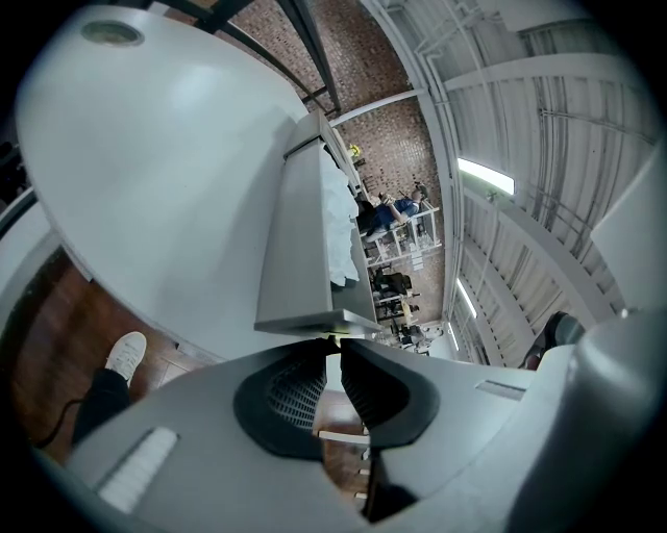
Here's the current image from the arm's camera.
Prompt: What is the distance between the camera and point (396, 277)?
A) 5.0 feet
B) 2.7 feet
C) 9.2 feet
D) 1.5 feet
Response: C)

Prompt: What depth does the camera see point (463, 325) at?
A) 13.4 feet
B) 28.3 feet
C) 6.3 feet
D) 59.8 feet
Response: A)

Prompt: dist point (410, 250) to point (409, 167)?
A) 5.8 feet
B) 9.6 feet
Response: A)

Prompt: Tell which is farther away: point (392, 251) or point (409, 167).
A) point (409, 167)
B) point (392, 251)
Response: B)

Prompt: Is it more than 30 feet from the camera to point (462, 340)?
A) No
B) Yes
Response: A)

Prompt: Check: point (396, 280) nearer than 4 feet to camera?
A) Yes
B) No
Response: B)

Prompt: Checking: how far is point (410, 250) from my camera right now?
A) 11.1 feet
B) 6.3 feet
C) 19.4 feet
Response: A)

